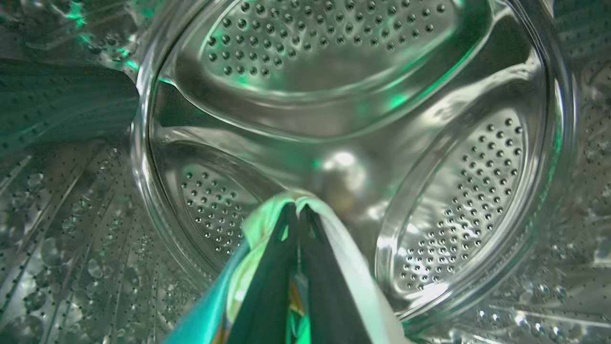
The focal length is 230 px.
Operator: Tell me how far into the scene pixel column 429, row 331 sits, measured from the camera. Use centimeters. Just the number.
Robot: 31.3
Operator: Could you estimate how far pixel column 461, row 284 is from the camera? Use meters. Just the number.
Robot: 0.307
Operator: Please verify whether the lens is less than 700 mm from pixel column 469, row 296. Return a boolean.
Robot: true
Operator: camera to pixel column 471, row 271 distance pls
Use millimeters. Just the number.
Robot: 303
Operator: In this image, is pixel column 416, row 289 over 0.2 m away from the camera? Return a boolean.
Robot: true
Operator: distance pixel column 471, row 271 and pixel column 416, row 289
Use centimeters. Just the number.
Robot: 7.5
